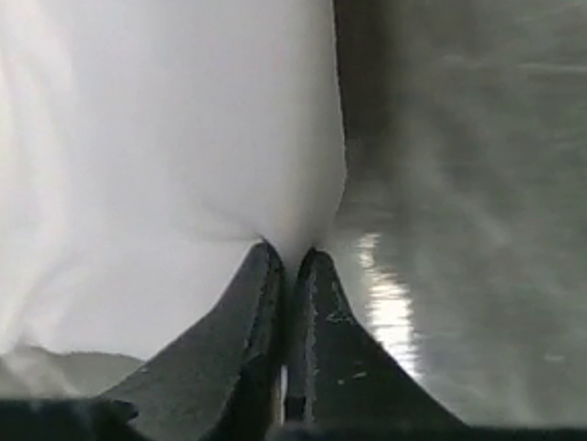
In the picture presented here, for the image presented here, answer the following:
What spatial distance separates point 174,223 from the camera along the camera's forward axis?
0.805 ft

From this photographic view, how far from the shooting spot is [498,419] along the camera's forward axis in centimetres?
24.5

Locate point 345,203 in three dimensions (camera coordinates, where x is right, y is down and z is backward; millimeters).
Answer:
(16, -6, -249)

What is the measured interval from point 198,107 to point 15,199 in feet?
0.246

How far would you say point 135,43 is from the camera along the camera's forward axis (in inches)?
9.38

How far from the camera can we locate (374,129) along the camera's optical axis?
24.3 cm

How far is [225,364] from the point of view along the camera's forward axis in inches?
3.62

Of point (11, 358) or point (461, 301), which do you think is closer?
point (461, 301)

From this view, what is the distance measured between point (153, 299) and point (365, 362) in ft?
0.555

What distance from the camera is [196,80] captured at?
23.1cm

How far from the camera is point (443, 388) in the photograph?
248 mm

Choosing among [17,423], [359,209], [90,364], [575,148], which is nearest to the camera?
[17,423]

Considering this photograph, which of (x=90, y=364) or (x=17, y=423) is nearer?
(x=17, y=423)

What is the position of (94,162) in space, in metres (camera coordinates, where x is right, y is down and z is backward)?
(-0.062, -0.018, -0.251)

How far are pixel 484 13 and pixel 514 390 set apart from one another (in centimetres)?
11.4

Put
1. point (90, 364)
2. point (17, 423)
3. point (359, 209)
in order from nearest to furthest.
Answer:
point (17, 423), point (359, 209), point (90, 364)

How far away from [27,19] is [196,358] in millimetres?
189

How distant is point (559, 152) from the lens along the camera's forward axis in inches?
9.00

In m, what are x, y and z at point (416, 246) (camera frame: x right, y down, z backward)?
(0.038, 0.008, -0.244)

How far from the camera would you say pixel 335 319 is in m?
0.107

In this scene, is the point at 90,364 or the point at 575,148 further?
the point at 90,364

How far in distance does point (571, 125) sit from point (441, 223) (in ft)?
0.157

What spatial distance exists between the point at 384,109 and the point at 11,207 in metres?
0.126
